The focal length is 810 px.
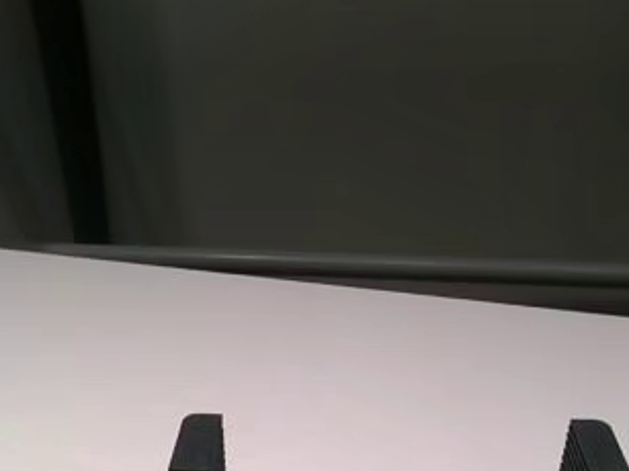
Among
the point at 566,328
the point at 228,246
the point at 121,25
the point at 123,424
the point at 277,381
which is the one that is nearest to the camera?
the point at 123,424

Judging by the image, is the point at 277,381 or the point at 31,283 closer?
the point at 277,381

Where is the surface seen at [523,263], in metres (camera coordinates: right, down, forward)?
(0.206, 0.028, 0.793)

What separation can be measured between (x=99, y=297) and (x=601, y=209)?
0.652 m

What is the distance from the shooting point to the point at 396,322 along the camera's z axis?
0.445 m

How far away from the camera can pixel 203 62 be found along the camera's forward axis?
36.59 inches

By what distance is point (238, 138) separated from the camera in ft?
3.147

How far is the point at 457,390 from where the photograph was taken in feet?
1.259

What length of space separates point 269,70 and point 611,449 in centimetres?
80.3

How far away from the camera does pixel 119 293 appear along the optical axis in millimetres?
484

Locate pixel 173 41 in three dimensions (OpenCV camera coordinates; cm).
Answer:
(-15.5, -21.0, 92.7)

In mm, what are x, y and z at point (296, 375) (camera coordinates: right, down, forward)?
(-9, 70, 399)

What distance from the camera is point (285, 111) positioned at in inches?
36.94

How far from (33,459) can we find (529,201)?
0.719m

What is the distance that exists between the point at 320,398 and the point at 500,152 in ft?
1.988

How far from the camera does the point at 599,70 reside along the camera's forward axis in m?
0.874

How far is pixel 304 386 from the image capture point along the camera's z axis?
38.9 cm

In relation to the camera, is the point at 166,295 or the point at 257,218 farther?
the point at 257,218

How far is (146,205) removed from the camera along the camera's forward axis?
1.022 meters

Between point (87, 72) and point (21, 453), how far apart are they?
0.721 meters

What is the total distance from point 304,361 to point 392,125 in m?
0.557

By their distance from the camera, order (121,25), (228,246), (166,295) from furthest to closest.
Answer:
(228,246) → (121,25) → (166,295)

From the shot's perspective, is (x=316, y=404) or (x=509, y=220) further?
(x=509, y=220)
